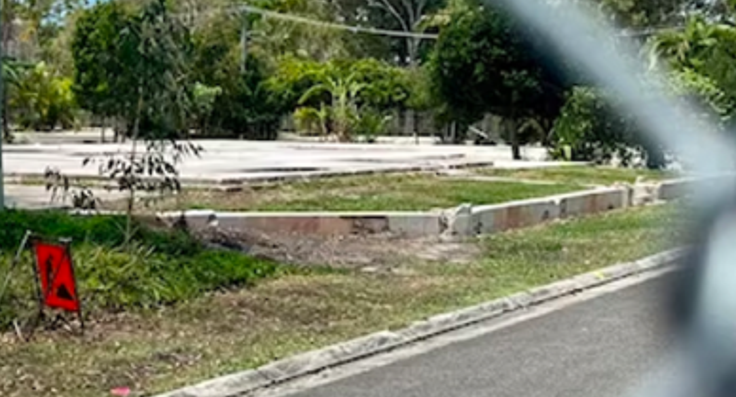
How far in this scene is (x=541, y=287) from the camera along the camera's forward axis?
35.3ft

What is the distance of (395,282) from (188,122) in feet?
7.54

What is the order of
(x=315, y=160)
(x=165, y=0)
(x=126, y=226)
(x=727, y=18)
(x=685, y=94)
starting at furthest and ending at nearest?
(x=315, y=160) → (x=126, y=226) → (x=165, y=0) → (x=727, y=18) → (x=685, y=94)

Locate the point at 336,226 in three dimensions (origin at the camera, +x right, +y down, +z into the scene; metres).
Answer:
(-0.32, 0.29, 13.81)

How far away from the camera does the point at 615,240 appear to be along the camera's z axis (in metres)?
14.4

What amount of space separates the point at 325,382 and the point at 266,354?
1.94ft

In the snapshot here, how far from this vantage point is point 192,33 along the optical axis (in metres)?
9.78

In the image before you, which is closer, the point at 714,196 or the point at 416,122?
the point at 714,196

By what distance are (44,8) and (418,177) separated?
4327 cm

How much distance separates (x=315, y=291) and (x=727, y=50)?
747 centimetres

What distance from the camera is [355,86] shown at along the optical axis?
5165 centimetres

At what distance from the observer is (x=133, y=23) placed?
322 inches

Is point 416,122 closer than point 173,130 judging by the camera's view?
No

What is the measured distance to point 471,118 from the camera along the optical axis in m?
39.8

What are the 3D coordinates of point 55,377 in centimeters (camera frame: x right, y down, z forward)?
(-155, 88, 663)

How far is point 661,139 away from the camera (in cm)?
155

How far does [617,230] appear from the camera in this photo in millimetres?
15494

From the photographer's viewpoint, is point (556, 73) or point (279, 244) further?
point (279, 244)

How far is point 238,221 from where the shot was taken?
1308 centimetres

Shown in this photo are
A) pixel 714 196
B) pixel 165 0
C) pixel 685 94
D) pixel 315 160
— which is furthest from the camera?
pixel 315 160

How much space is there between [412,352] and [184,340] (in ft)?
4.44

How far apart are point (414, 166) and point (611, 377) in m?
20.1

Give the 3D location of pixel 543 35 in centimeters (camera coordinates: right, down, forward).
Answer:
(19, -18, 145)
